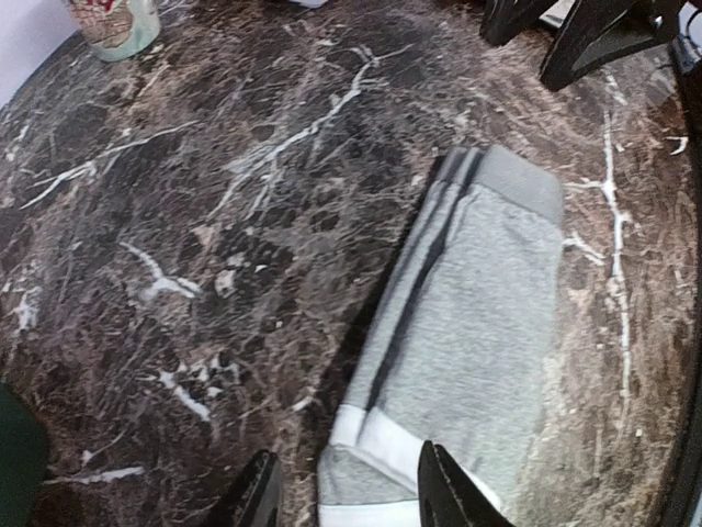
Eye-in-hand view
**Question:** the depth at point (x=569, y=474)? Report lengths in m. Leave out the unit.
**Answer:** 0.174

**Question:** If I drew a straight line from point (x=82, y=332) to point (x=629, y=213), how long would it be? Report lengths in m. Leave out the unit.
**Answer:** 0.405

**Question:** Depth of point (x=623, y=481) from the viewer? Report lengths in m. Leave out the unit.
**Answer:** 0.169

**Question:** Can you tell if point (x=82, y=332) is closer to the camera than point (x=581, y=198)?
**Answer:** Yes.

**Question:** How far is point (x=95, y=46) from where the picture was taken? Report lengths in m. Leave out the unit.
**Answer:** 0.267

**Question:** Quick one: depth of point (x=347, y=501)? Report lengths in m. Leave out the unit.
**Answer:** 0.162

